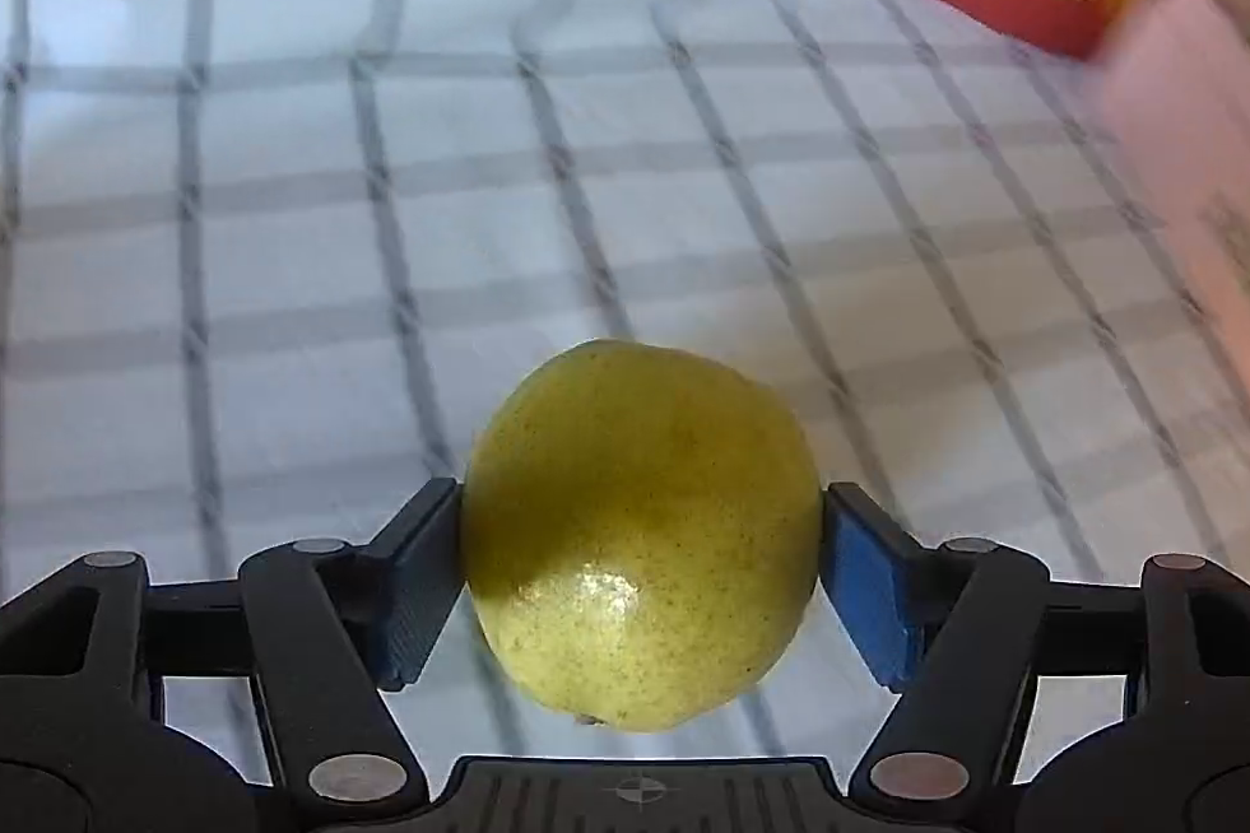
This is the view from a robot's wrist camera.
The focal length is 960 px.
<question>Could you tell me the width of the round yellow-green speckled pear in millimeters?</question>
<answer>50mm</answer>
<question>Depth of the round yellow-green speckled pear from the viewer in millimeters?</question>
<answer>122mm</answer>
